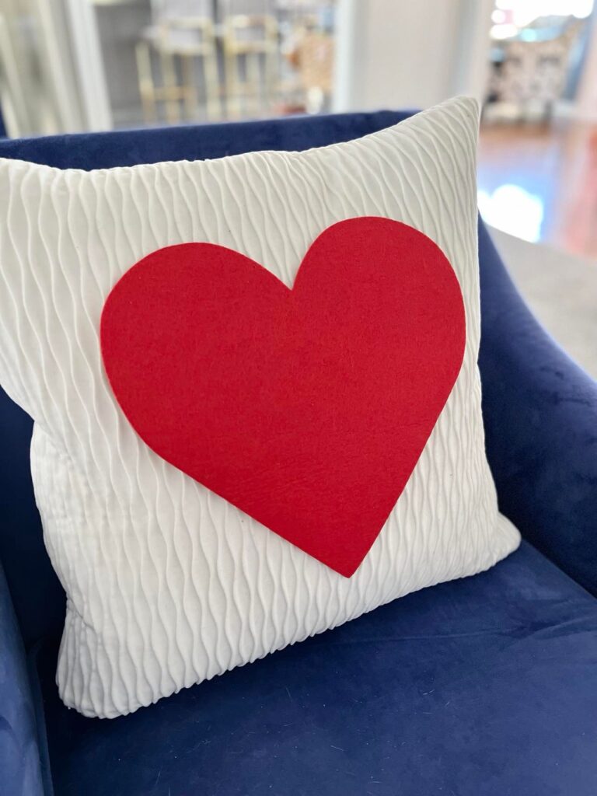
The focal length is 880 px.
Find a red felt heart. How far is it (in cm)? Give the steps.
Position in the image: (292, 373)
Endpoints: (104, 357), (448, 389)
Span in pixels = √((448 - 104)² + (389 - 357)²) = 345 px
Actual span ≈ 32.0 cm
Depth = focal length · actual span / span in pixels = 880 · 32.0 / 345 = 81.6 cm
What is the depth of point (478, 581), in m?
0.859
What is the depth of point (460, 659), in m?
0.836
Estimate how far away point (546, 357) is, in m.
0.878
